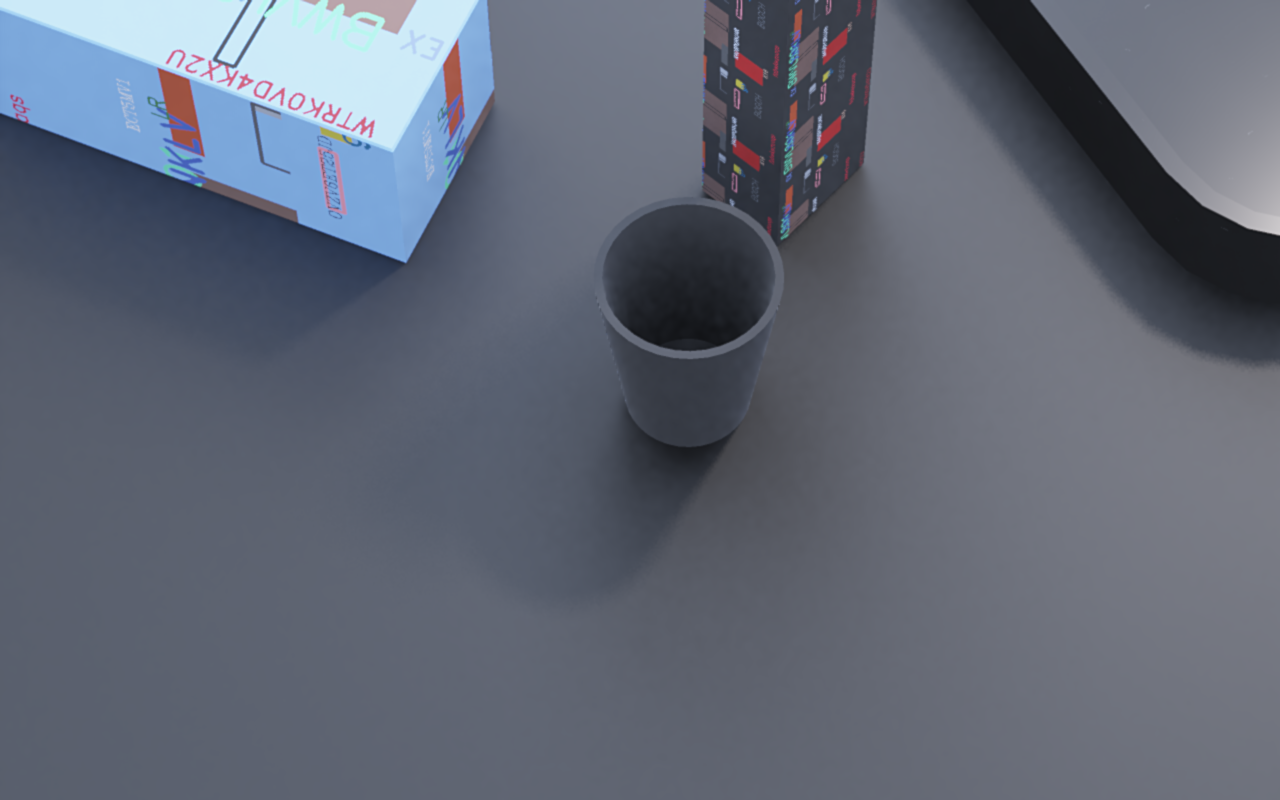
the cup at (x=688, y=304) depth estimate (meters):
1.29
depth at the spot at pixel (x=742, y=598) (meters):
1.25
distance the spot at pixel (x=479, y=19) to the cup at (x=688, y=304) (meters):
0.13
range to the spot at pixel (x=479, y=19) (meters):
1.30
